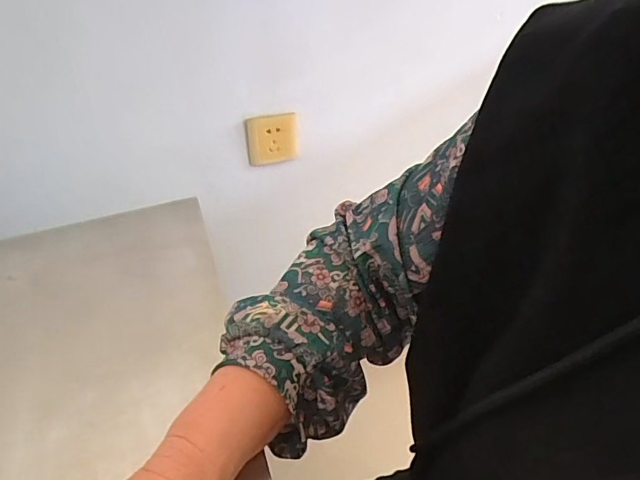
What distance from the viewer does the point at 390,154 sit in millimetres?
949

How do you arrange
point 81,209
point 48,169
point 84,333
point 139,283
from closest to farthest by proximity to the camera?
point 84,333 < point 139,283 < point 48,169 < point 81,209

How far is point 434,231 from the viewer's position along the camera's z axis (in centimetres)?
27.9

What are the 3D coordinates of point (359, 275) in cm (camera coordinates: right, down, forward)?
(2.8, 2.5, 33.5)

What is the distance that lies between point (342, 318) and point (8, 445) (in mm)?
244

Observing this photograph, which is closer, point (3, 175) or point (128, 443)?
point (128, 443)

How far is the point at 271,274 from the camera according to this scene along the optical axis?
3.082 feet

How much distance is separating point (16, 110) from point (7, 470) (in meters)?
0.527

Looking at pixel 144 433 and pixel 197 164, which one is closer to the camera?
pixel 144 433

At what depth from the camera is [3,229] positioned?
2.634 ft

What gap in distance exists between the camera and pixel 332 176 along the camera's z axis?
0.925 metres

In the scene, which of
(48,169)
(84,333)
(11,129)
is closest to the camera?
(84,333)

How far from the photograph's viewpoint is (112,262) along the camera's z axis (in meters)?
0.454

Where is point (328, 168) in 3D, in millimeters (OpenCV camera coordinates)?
(17, -136, 906)

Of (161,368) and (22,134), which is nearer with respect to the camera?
(161,368)

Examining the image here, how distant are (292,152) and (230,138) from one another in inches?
4.68

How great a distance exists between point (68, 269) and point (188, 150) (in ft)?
1.276

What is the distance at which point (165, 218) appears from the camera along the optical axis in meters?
0.504

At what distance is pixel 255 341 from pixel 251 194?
596 millimetres

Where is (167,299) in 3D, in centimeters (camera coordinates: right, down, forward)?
(-13.6, 5.3, 42.1)

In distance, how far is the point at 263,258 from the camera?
3.049 ft

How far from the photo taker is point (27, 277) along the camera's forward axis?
0.441 meters

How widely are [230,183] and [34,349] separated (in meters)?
0.506
